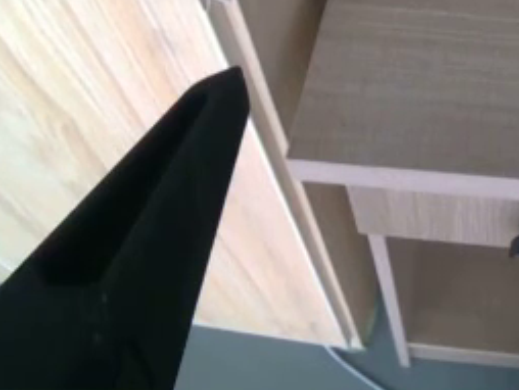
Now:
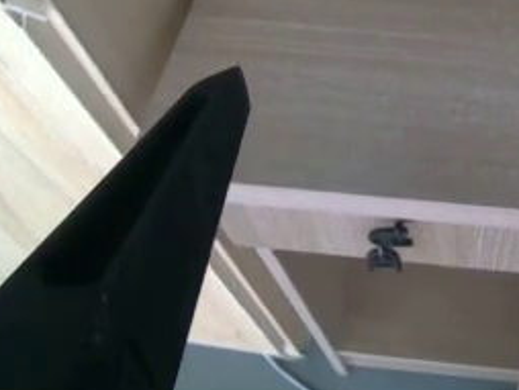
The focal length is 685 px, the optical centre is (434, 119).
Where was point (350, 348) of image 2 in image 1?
[419, 339]
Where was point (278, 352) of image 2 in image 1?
[345, 344]
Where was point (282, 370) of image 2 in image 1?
[345, 362]
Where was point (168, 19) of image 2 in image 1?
[304, 6]
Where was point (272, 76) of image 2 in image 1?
[420, 62]
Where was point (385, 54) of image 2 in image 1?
out of view
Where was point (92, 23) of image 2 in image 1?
[256, 8]
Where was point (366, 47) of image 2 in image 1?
[511, 36]
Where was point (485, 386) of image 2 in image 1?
out of view
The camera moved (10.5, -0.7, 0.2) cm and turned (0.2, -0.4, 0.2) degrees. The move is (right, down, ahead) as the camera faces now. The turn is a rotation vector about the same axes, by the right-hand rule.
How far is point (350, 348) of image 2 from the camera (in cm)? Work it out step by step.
Same point in image 1: (419, 339)
Lens distortion: small
Without the rotation = (419, 339) rotated by (-0.2, 0.4, -0.2) degrees = (425, 342)
Disparity in x = 425 - 350 = 75 px
Pixels from centre = 425 - 434 = -9 px
Depth = (focal length * move right - pixels from centre * move ahead) / disparity = (685 * 10.5 - (-9) * 0.2) / 75 = (7192.5 - (-1.8)) / 75 = 7194.3 / 75 = 95.9 cm
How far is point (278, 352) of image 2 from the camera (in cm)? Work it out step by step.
Same point in image 1: (345, 344)
Lens distortion: small
Without the rotation = (345, 344) rotated by (-0.2, 0.4, -0.2) degrees = (351, 347)
Disparity in x = 351 - 278 = 73 px
Pixels from centre = 351 - 434 = -83 px
Depth = (focal length * move right - pixels from centre * move ahead) / disparity = (685 * 10.5 - (-83) * 0.2) / 73 = (7192.5 - (-16.6)) / 73 = 7209.1 / 73 = 98.8 cm
